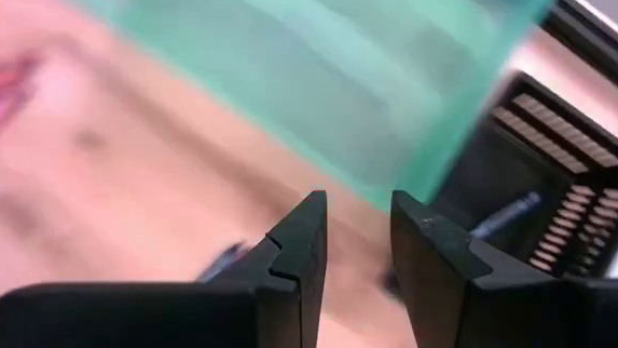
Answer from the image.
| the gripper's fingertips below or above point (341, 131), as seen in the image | below |
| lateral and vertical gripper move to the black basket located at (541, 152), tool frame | 5.7 inches right / 1.5 inches down |
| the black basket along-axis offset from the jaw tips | 5.8 inches |
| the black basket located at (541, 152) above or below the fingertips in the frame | above |
